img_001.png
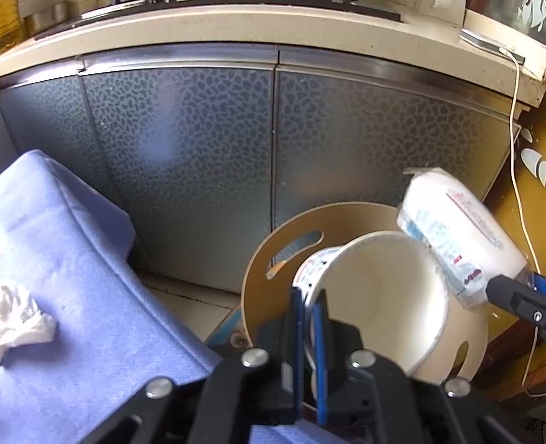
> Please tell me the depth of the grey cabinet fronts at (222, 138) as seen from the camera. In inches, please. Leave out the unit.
18.7
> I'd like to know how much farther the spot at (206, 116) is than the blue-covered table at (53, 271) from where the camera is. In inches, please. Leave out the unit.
10.7
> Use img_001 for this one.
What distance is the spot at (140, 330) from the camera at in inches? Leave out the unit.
6.4
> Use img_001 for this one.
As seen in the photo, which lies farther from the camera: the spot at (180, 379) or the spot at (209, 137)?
spot at (209, 137)
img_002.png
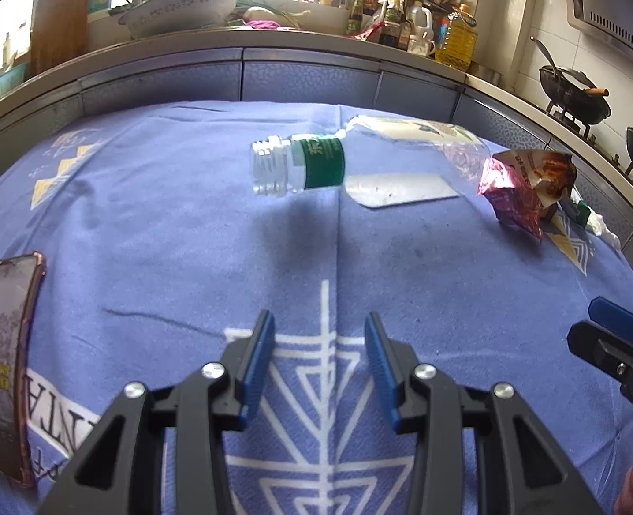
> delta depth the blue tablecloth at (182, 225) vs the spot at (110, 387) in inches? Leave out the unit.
2.9
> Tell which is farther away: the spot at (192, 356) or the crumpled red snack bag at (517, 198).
crumpled red snack bag at (517, 198)
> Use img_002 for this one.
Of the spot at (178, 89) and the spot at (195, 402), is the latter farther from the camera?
nope
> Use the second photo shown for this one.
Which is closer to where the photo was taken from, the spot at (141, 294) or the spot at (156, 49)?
spot at (141, 294)
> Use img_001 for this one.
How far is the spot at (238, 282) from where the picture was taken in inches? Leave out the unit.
31.0
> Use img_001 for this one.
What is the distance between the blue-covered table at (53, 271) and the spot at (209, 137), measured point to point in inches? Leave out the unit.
13.8
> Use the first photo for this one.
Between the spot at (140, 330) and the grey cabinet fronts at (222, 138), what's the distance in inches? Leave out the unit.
14.6
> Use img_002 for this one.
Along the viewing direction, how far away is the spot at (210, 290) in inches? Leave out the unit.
5.4
